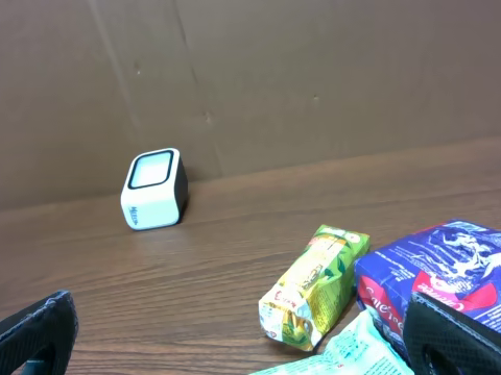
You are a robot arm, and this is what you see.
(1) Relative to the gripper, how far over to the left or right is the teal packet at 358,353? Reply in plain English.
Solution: Lining my fingers up with the teal packet at 358,353 takes a sideways move of 8.6 cm to the right.
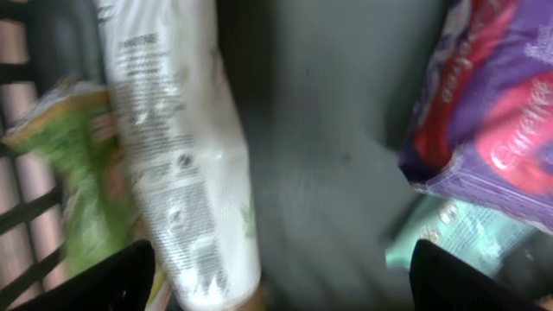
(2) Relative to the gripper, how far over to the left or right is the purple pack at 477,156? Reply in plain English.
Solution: Lining my fingers up with the purple pack at 477,156 takes a sideways move of 8.5 cm to the right.
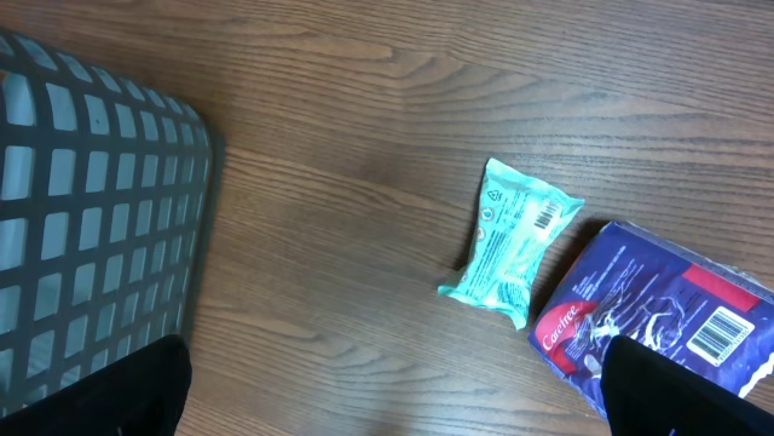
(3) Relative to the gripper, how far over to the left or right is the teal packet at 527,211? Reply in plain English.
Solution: Lining my fingers up with the teal packet at 527,211 takes a sideways move of 11.6 cm to the right.
